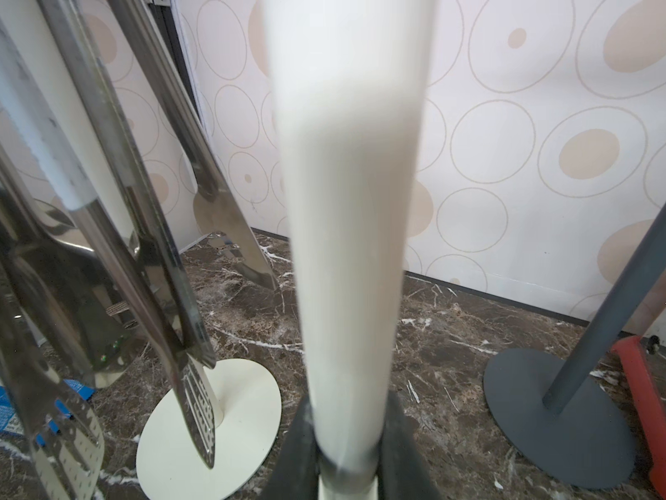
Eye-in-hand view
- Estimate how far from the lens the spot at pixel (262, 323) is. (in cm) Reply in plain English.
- Approximately 41.3 cm.
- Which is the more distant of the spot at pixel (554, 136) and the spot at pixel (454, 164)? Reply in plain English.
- It's the spot at pixel (454, 164).
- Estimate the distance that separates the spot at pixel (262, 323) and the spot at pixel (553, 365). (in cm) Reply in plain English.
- The distance is about 38.4 cm.
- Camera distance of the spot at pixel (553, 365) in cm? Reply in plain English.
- Depth: 33.1 cm.
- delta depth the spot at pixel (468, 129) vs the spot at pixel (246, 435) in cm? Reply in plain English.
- About 8.5 cm further away.
